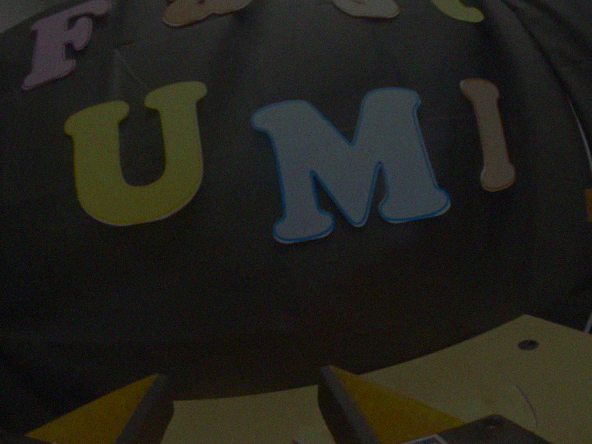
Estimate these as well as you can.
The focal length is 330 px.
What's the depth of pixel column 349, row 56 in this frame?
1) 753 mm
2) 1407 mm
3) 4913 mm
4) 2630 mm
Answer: 1)
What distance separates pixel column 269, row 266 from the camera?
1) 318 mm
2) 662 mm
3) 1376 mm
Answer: 2)
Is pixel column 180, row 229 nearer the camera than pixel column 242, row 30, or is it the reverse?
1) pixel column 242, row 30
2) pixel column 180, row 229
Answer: 2)
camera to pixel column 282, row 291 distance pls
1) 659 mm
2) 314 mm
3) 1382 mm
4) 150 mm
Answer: 1)
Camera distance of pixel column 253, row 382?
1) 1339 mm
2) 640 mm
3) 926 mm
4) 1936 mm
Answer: 2)
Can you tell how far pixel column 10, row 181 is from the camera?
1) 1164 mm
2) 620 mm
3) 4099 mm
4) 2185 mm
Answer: 2)
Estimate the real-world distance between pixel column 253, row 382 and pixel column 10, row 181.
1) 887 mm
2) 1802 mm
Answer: 1)
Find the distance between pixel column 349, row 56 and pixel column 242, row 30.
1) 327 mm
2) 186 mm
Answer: 1)
